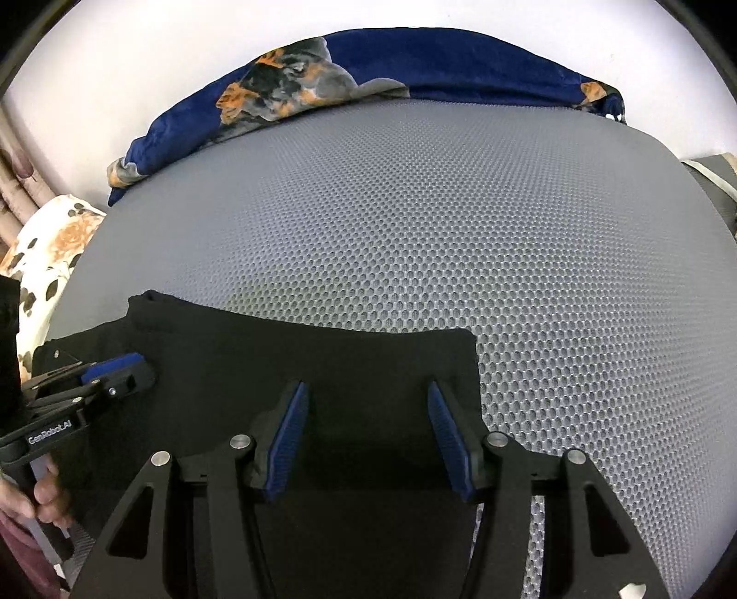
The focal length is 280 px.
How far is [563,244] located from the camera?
165 mm

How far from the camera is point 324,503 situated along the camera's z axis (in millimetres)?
112

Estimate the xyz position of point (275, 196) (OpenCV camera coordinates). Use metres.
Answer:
(-0.090, -0.114, 0.253)

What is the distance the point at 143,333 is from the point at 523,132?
425 millimetres

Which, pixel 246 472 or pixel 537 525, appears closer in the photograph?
pixel 246 472

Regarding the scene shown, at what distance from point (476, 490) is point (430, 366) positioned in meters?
0.076

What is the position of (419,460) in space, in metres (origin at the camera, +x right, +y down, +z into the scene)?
(0.024, 0.067, 0.115)

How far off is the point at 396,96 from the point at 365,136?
0.387 feet

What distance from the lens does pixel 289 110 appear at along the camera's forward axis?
1.084 feet

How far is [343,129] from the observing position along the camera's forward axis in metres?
0.295

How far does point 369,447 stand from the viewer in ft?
0.397

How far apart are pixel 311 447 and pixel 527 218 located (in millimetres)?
209

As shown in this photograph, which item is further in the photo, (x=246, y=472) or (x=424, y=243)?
(x=424, y=243)

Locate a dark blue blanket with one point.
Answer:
(461,60)

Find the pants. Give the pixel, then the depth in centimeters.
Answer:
(300,360), 15.1 centimeters

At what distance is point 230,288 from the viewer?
8.18 inches

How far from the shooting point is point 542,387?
0.420 feet

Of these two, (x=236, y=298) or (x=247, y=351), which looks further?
(x=236, y=298)

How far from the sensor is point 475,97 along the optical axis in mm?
280
